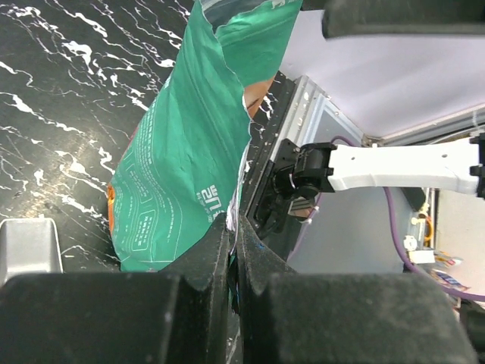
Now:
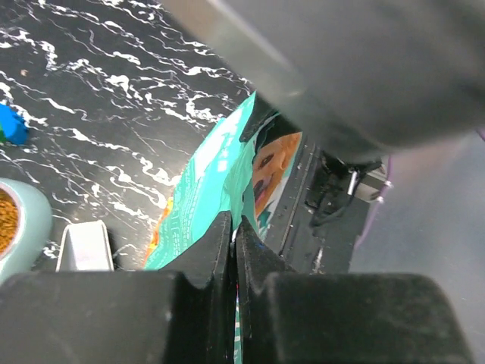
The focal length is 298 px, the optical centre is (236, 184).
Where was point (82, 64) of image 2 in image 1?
[32, 13]
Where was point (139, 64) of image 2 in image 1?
[105, 37]
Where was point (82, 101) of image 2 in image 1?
[28, 62]
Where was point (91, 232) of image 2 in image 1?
[37, 230]
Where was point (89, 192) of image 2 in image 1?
[29, 179]
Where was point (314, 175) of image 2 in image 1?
[262, 192]
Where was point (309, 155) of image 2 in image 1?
[260, 173]
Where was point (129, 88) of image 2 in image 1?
[92, 62]
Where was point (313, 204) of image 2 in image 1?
[260, 219]
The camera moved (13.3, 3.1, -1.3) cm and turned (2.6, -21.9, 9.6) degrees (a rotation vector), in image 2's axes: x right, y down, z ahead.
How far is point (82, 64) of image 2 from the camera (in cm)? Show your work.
Match in image 1: (32, 13)
Lens distortion: small
Without the rotation = (32, 13) rotated by (-2.6, 21.9, -9.6) degrees = (153, 78)
Disparity in x = 153 - 82 = 71 px
Pixels from centre = 153 - 236 = -83 px
Depth = (focal length × move right - pixels from centre × move ahead) / disparity = (298 × 13.3 - (-83) × (-1.3)) / 71 = (3963.4 - 107.9) / 71 = 3855.5 / 71 = 54.3 cm
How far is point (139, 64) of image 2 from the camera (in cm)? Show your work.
Match in image 1: (105, 37)
Lens distortion: small
Without the rotation = (105, 37) rotated by (-2.6, 21.9, -9.6) degrees = (209, 79)
Disparity in x = 209 - 139 = 70 px
Pixels from centre = 209 - 236 = -27 px
Depth = (focal length × move right - pixels from centre × move ahead) / disparity = (298 × 13.3 - (-27) × (-1.3)) / 70 = (3963.4 - 35.1) / 70 = 3928.3 / 70 = 56.1 cm
